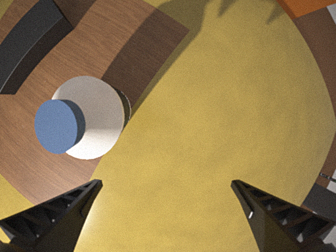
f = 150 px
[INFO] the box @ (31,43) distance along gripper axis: 7.8 cm
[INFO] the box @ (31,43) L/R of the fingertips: left
